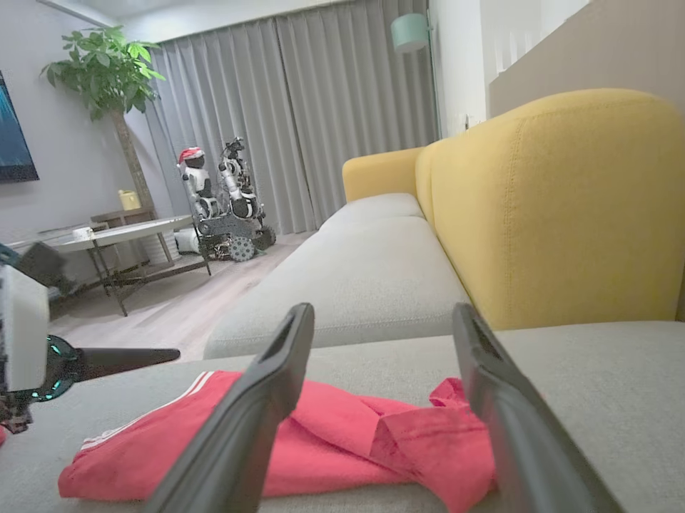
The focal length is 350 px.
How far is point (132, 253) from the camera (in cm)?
308.0
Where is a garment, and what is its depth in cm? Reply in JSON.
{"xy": [357, 440], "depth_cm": 28.3}
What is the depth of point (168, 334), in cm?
163.7
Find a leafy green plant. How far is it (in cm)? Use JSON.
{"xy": [107, 73], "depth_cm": 265.0}
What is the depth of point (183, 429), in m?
0.320
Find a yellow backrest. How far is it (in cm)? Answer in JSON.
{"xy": [554, 189], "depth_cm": 51.8}
